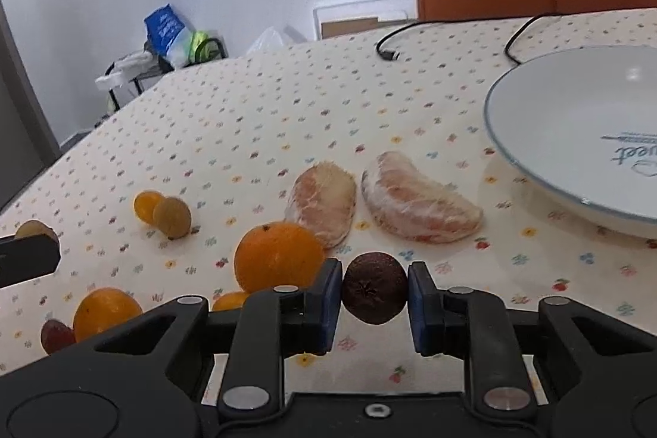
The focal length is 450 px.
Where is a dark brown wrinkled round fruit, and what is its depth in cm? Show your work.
Pixel: (376, 282)
Opposite edges: (374, 252), (374, 324)
Size in pixels = 324 - 252 = 72 px
True size ≈ 2.1 cm
Distance = focal length · true size / size in pixels = 450 · 2.1 / 72 = 13.1 cm
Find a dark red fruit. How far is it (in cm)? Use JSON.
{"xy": [55, 333], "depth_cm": 17.8}
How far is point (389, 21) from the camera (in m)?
1.71
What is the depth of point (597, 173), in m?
0.24
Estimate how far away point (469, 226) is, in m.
0.22
